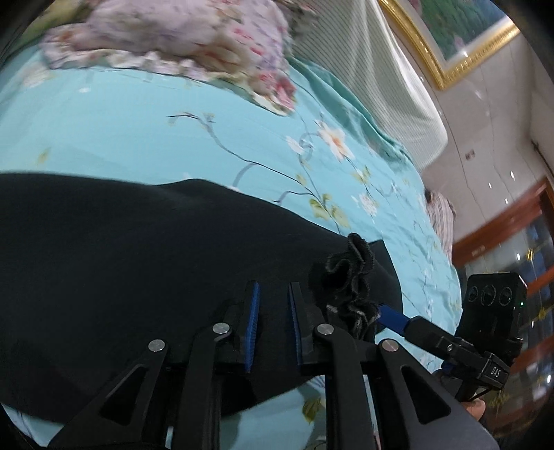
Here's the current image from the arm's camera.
Input: depth of the point at (134, 369)
A) 5.1 cm
B) 2.7 cm
Output: A
Input: depth from camera for the point at (312, 352)
A) 6.7 cm
B) 13.8 cm
C) 9.6 cm
Output: A
Input: How far does the point at (385, 80) lie from the point of view of this shot?
A) 20.8 cm
B) 44.5 cm
Output: B
Input: Estimate how far from the lens the point at (338, 93) is.
A) 45.0 cm
B) 98.9 cm
Output: A
Input: Along the viewing direction, how far away is the point at (415, 140)?
A) 15.8 cm
B) 7.7 cm
C) 32.4 cm
D) 66.4 cm
Output: D
Input: distance from camera to the point at (413, 231)?
A) 30.3 cm
B) 46.8 cm
C) 72.3 cm
Output: B
Input: Distance of the point at (299, 87) from the lens?
A) 55.1 cm
B) 38.6 cm
Output: B
Input: How far does the point at (415, 140) sit from the point at (134, 369)?
A) 97.6 cm
B) 41.3 cm
C) 150.1 cm
D) 63.5 cm
Output: A
